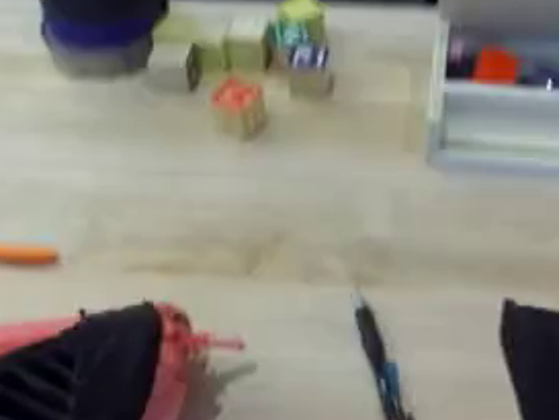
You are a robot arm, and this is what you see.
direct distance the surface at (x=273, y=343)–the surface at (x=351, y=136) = 18.9 cm
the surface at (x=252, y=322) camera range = 46.0 cm
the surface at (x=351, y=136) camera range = 56.8 cm
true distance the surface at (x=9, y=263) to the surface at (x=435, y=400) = 29.0 cm
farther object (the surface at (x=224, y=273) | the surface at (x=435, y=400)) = the surface at (x=224, y=273)
